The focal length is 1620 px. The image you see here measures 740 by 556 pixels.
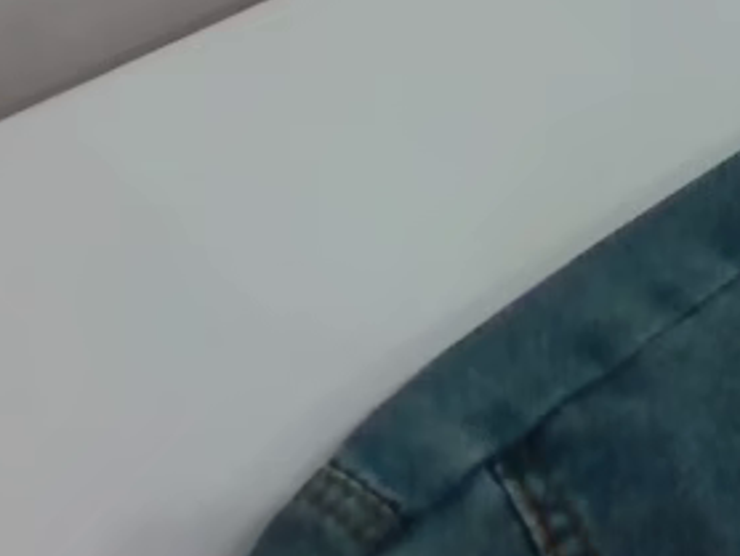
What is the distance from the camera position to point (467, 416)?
326 mm

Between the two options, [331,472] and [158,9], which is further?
[158,9]

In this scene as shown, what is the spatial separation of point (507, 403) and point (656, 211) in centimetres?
6.0

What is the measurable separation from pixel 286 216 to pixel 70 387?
6.3cm

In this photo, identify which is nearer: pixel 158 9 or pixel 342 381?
pixel 342 381

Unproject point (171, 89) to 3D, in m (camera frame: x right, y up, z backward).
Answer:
(-0.049, 0.047, -0.397)

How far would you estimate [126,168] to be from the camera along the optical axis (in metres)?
0.384

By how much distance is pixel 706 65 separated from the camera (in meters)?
0.391

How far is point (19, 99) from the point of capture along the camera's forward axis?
1.412 ft

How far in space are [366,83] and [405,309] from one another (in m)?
0.067

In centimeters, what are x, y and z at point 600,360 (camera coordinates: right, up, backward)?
(4.7, -1.7, -33.3)

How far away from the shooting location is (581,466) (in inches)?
12.59

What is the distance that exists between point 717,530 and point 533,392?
45 mm

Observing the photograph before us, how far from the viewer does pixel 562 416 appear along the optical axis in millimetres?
326

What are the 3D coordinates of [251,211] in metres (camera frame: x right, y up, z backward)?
(-0.027, 0.015, -0.374)

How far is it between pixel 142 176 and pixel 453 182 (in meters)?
0.074

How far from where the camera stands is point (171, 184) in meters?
0.380

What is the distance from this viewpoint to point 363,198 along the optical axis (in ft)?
1.229

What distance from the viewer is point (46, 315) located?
1.185 ft

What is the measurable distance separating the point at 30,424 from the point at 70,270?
0.130 feet
